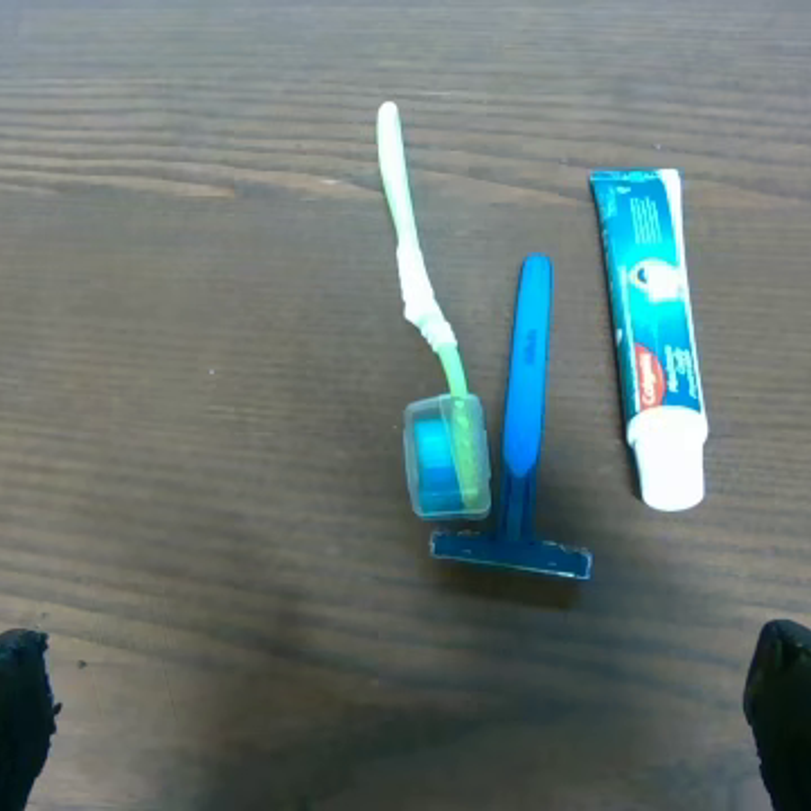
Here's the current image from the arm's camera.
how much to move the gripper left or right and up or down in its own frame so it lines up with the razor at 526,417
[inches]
right 1.7 inches, down 1.0 inches
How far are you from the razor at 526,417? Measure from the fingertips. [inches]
5.2 inches
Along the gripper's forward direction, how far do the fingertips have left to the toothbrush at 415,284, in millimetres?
179 millimetres
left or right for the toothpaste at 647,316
right
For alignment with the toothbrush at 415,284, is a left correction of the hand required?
nope
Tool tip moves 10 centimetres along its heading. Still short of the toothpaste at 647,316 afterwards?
yep
